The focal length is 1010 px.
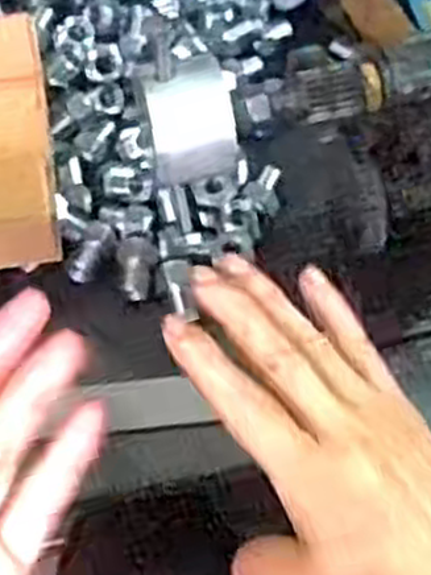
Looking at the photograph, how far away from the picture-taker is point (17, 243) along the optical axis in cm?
47.9

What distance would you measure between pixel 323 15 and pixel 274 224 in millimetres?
159

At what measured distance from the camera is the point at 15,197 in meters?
0.49

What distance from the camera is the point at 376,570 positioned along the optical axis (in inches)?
14.07

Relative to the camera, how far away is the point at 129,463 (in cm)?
63.7

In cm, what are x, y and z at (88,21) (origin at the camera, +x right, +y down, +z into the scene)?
(-7.2, -15.0, 56.0)

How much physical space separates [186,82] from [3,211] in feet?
0.45

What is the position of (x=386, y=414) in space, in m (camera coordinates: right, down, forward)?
(0.063, 0.047, 0.383)

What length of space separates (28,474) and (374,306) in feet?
0.84

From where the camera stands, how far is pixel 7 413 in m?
0.30

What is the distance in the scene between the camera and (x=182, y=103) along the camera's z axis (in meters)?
0.56

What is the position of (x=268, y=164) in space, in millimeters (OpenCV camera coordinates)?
(28, -67, 545)

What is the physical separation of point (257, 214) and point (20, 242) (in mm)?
127

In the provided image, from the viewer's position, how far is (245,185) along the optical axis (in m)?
0.54

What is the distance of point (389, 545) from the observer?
0.36 metres

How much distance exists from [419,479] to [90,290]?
0.700ft

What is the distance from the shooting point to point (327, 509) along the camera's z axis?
35.6 centimetres
